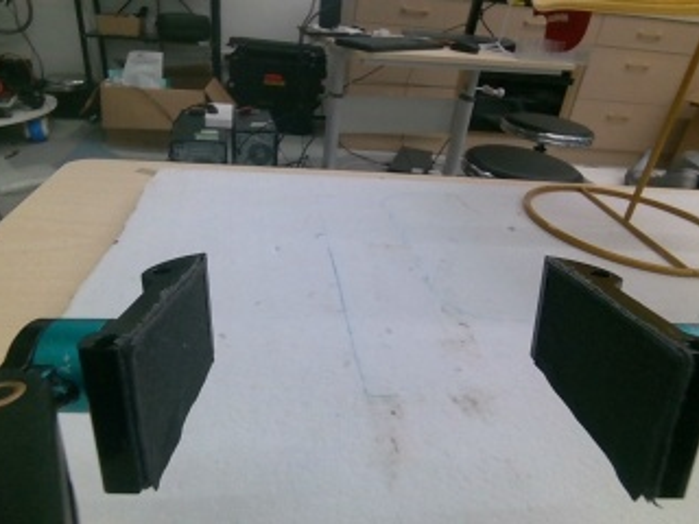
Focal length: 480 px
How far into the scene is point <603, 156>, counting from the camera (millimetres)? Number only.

2886

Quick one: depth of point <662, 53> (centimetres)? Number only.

263.5

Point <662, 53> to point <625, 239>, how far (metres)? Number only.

2.934

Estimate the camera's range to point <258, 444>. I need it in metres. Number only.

0.170

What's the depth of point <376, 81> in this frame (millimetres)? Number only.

2528

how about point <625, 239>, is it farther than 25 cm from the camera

Yes

